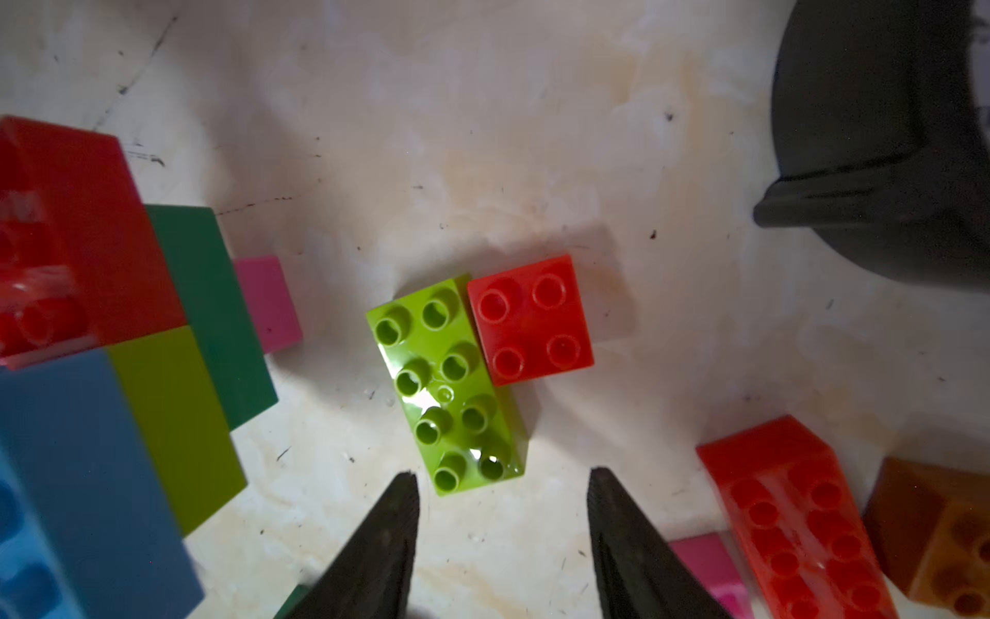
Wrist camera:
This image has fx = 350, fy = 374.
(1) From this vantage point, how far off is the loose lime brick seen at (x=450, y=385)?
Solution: The distance from the camera to the loose lime brick seen at (x=450, y=385) is 10.9cm.
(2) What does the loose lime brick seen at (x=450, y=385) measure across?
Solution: The loose lime brick seen at (x=450, y=385) measures 3.1cm across.
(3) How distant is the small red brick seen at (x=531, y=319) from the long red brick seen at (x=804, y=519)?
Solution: Going straight from the long red brick seen at (x=804, y=519) to the small red brick seen at (x=531, y=319) covers 9.4cm.
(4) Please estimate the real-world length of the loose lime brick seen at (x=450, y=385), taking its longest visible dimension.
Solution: Based on the photo, the length of the loose lime brick seen at (x=450, y=385) is estimated at 6.0cm.
